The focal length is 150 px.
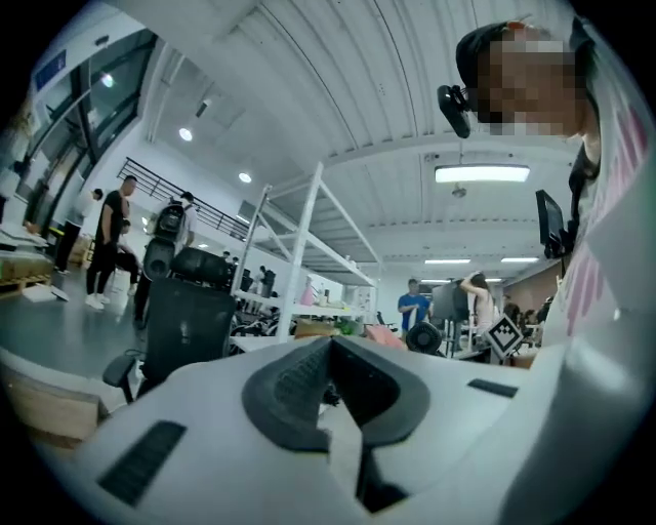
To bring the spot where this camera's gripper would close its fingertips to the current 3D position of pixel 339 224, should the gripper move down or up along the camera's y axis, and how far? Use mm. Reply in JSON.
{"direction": "up", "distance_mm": 433}

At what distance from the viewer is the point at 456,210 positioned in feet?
7.414

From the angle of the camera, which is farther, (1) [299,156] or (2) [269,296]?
(1) [299,156]

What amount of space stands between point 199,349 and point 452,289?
357.1cm

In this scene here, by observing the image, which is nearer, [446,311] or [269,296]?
[269,296]

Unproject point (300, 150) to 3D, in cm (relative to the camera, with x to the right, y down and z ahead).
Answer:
(-36.4, -142.2, 170.4)

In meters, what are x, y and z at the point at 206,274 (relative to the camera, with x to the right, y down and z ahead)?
(-0.723, 0.079, 0.763)

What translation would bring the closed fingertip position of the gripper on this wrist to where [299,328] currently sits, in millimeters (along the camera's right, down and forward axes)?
(-235, 470, 1007)

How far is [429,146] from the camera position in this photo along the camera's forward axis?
1.202 m

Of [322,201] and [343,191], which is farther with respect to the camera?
[343,191]

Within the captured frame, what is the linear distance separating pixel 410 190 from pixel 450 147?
103.2 centimetres

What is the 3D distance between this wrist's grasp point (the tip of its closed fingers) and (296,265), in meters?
0.714

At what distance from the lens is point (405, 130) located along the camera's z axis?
50.67 inches

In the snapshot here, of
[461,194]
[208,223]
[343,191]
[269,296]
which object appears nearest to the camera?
[269,296]

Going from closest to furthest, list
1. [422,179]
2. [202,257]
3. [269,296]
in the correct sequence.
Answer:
[202,257] < [269,296] < [422,179]

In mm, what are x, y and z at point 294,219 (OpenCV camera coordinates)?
(-374, -445, 1610)

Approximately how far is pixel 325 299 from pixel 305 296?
0.615 feet

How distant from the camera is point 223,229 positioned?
5.672 meters

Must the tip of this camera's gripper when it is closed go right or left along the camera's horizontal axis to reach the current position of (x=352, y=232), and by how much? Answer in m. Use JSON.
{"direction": "right", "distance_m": 0.246}

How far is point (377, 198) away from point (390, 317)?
451.2 cm

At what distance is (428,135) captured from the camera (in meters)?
1.218

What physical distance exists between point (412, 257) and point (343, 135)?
4.213 metres

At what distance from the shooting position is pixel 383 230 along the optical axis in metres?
3.282

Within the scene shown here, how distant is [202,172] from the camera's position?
4.591 m

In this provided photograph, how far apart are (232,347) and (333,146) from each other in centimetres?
244.5

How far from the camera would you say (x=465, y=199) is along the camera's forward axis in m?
1.941

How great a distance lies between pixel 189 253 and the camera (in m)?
0.705
